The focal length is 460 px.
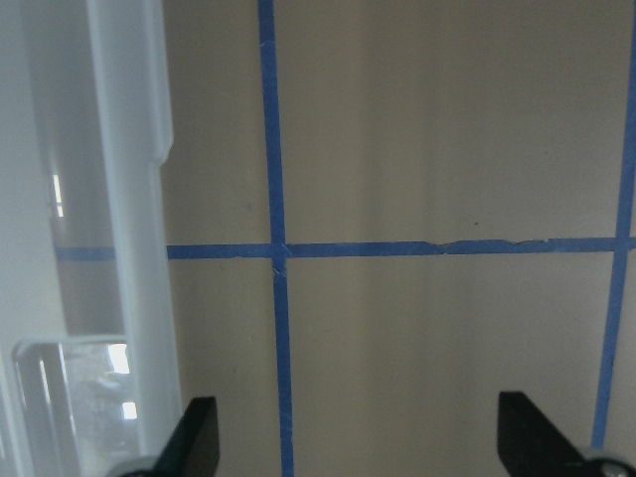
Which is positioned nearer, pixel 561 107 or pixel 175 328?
pixel 561 107

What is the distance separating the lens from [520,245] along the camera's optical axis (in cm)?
31.7

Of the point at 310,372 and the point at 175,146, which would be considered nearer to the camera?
the point at 175,146

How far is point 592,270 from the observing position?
32.1 centimetres

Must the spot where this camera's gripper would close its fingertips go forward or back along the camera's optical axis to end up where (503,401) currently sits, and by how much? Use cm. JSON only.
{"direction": "back", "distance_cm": 1.9}

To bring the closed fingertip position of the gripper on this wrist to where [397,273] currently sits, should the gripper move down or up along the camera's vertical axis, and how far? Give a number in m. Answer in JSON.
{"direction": "up", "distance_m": 0.033}

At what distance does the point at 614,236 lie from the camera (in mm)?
315

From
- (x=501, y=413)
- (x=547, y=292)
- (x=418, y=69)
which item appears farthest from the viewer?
(x=547, y=292)

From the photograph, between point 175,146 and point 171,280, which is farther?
point 171,280

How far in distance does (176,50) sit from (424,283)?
0.744 feet

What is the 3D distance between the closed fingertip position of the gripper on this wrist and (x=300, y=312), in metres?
0.173

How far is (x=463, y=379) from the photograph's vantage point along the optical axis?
34.0cm

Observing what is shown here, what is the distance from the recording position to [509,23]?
0.286m

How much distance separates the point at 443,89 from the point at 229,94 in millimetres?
139

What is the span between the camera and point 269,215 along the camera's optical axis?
31.5 cm

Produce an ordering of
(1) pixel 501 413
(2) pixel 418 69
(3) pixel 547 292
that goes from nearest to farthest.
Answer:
(1) pixel 501 413 < (2) pixel 418 69 < (3) pixel 547 292

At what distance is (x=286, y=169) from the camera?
0.308 metres

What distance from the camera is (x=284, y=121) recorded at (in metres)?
0.301

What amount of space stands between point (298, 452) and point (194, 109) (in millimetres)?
265

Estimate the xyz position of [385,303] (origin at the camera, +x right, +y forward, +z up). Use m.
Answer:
(0.044, 0.328, -0.049)

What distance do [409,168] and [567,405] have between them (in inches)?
8.57

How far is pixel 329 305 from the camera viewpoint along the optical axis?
32.9 centimetres

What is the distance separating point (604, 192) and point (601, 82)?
7.1 centimetres

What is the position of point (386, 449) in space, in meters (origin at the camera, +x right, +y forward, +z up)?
(0.048, 0.355, -0.166)

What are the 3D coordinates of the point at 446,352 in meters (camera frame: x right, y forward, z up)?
(0.090, 0.336, -0.086)

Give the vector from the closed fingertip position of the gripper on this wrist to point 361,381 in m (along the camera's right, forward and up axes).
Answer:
(0.017, 0.182, -0.048)

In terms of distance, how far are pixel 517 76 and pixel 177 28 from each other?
0.715 feet
